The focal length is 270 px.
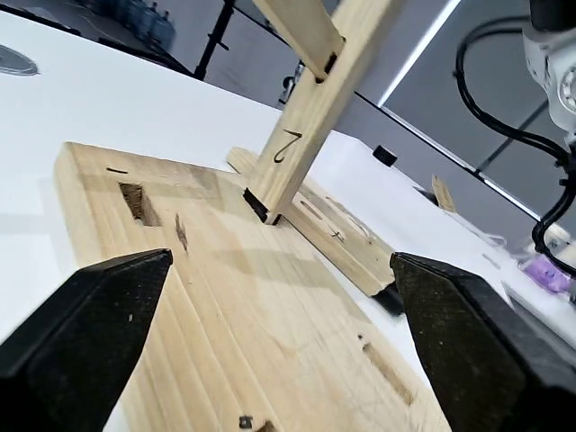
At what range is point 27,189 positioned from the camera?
15.1cm

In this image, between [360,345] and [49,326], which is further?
[360,345]

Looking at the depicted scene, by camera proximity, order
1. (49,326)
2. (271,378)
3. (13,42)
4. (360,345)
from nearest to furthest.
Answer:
(49,326) → (271,378) → (360,345) → (13,42)

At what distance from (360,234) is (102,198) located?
0.822ft

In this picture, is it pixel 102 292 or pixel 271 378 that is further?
pixel 271 378

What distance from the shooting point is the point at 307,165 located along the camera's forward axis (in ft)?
0.713

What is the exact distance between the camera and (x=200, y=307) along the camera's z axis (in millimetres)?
129

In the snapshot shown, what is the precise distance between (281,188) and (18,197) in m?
0.158

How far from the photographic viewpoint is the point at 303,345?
0.145 metres

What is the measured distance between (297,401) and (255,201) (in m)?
0.154

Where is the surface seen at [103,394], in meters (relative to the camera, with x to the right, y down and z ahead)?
(-0.043, 0.037, 0.063)

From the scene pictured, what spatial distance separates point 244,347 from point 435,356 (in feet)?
0.268

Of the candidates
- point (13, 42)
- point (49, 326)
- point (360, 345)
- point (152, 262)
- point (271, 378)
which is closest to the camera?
point (49, 326)

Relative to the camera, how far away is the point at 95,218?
0.134 m

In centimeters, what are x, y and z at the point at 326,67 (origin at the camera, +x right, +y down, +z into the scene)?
(2.7, -11.8, 19.3)

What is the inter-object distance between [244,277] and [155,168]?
0.334ft

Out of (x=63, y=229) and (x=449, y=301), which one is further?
(x=63, y=229)

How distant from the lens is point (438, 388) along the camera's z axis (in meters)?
0.068

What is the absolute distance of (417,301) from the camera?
81 millimetres

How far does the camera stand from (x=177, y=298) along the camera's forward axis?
126mm

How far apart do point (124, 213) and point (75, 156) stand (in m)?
0.048

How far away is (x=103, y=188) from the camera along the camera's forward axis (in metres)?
0.151

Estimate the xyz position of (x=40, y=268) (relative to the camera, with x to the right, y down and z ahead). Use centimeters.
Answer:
(-11.4, 1.5, 12.5)
